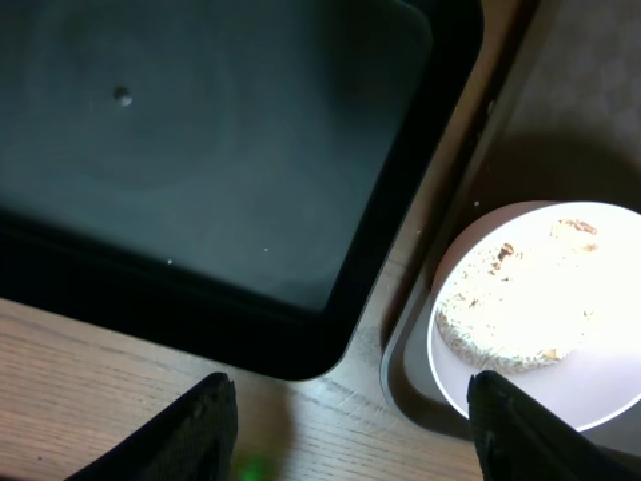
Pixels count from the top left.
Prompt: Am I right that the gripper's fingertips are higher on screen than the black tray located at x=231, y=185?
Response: no

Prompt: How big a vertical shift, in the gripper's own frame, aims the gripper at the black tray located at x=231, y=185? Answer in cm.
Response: up 0.3

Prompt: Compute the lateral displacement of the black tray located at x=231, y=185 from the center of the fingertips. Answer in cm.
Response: left 5.8

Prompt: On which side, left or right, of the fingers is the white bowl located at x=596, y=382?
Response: right

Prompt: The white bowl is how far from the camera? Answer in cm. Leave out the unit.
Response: 22.6

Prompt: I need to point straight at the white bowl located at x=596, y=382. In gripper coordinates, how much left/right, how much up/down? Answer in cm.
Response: right 13.0 / down 9.4

